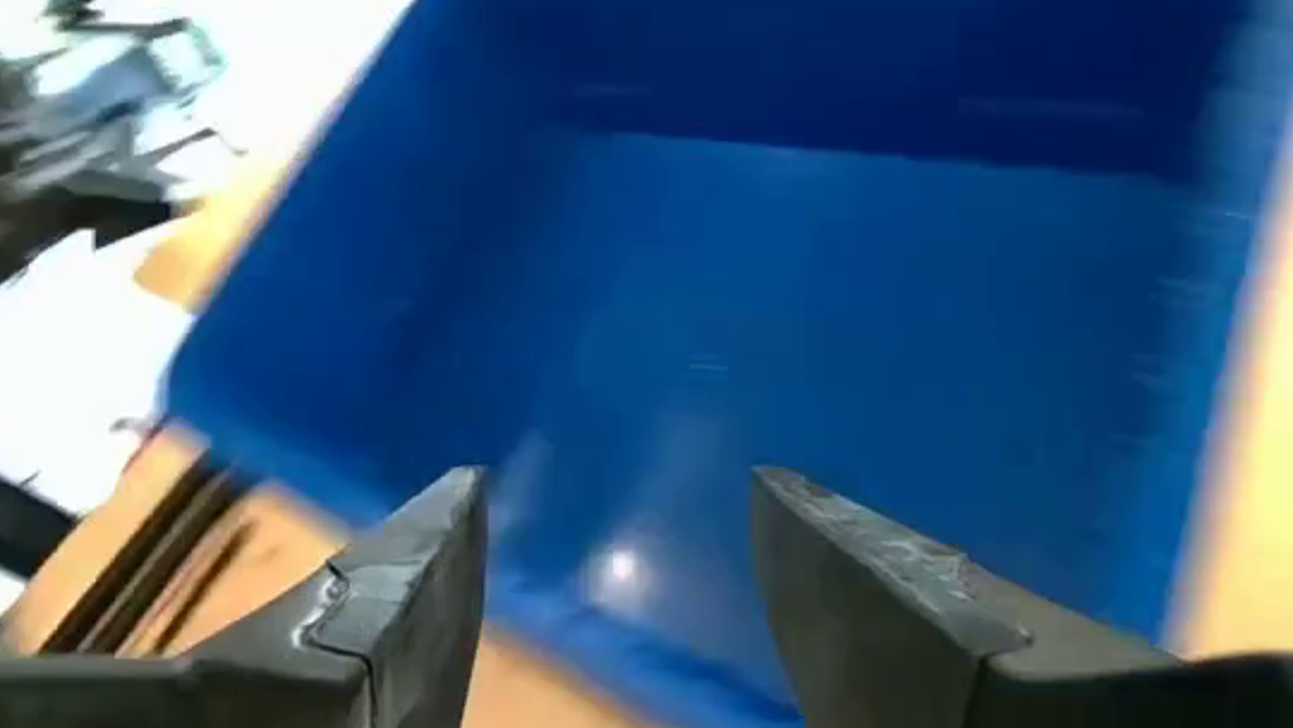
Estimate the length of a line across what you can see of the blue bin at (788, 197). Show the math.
Real span ~ 55.6 cm
Edge pixels: (178, 359), (1222, 359)
Apparent span = 1222 - 178 = 1044 px
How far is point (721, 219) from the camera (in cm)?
60.4
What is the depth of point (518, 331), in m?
0.647
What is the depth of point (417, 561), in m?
0.075
